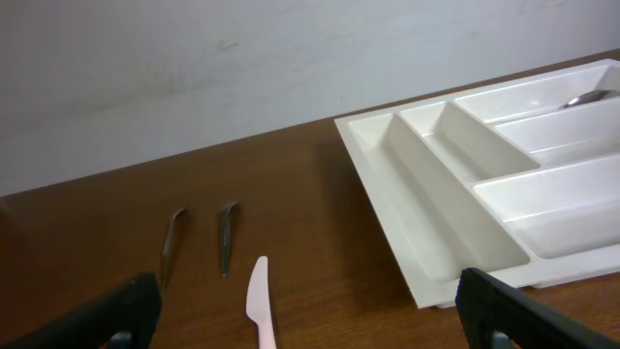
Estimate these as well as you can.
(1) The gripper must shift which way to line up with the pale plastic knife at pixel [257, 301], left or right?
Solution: Left, judging by the image.
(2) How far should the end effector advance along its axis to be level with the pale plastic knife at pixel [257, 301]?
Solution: Something like 13.9 cm.
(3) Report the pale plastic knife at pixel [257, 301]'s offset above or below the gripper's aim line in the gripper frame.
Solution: Go 16.1 cm down.
